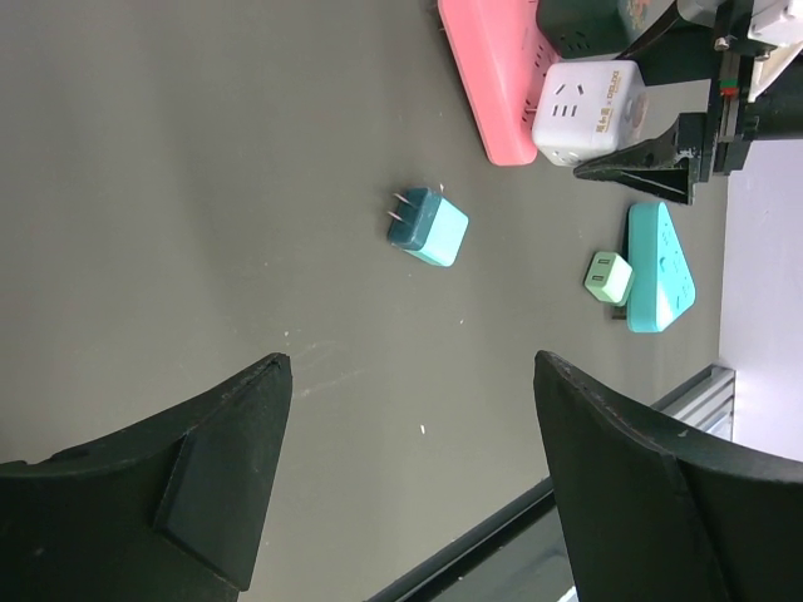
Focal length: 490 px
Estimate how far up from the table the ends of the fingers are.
168 millimetres
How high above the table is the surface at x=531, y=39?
36 millimetres
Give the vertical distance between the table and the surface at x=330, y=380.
0 millimetres
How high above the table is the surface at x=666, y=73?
113 millimetres
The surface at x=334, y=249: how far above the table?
0 millimetres
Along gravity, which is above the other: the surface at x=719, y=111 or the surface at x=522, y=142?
the surface at x=719, y=111
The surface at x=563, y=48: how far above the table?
39 millimetres
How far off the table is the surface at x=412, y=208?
16 millimetres
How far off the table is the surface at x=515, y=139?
32 millimetres
